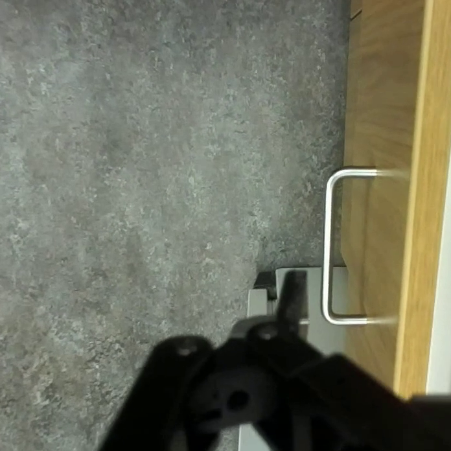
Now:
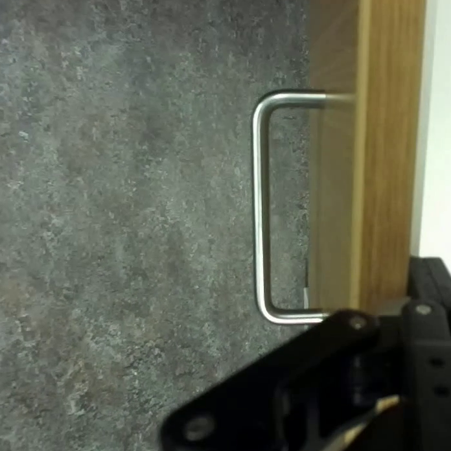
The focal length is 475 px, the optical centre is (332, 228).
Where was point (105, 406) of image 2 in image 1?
[68, 397]
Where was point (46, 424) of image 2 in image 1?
[14, 413]
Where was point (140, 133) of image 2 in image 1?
[100, 144]
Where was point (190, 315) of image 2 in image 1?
[148, 313]
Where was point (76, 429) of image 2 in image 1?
[42, 418]
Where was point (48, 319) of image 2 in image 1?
[15, 316]
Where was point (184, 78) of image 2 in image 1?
[141, 94]
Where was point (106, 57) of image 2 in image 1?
[68, 74]
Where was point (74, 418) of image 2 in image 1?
[39, 408]
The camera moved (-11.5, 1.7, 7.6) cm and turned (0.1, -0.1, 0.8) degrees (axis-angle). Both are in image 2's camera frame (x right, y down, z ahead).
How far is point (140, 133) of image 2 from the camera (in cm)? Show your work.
In image 1: (100, 144)
Lens distortion: small
Without the rotation = (100, 144) rotated by (-0.1, 0.1, -0.8) degrees = (100, 148)
Parallax in x = 100 - 140 = -40 px
Pixels from centre = 100 - 332 = -232 px
Depth = (focal length · move right - pixels from centre · move ahead) / parallax = (475 · (-11.5) - (-232) · 7.6) / (-40) = (-5462.5 - (-1763.2)) / (-40) = -3699.3 / (-40) = 92.5 cm
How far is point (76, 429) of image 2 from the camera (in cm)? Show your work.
In image 1: (42, 418)
Lens distortion: small
Without the rotation = (42, 418) rotated by (-0.1, 0.1, -0.8) degrees = (46, 423)
Parallax in x = 46 - 76 = -30 px
Pixels from centre = 46 - 332 = -286 px
Depth = (focal length · move right - pixels from centre · move ahead) / parallax = (475 · (-11.5) - (-286) · 7.6) / (-30) = (-5462.5 - (-2173.6)) / (-30) = -3288.9 / (-30) = 109.6 cm
